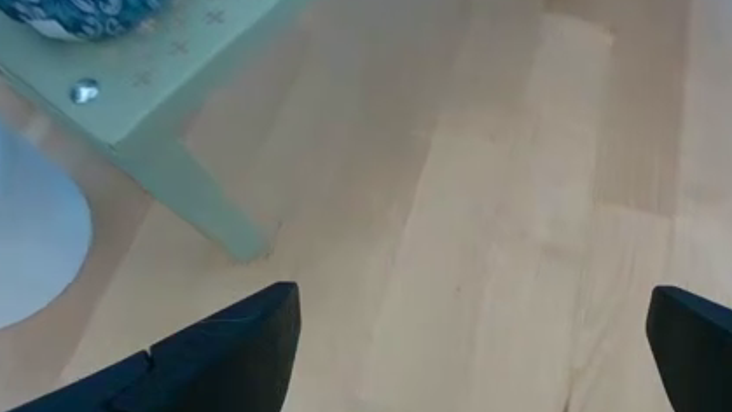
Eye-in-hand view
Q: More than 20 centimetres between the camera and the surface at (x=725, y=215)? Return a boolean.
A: True
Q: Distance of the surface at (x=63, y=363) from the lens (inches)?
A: 11.4
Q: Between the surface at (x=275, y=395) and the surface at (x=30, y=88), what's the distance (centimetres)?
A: 15.1
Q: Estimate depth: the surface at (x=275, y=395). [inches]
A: 3.8
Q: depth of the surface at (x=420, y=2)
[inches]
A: 15.0
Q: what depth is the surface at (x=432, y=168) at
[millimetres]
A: 324
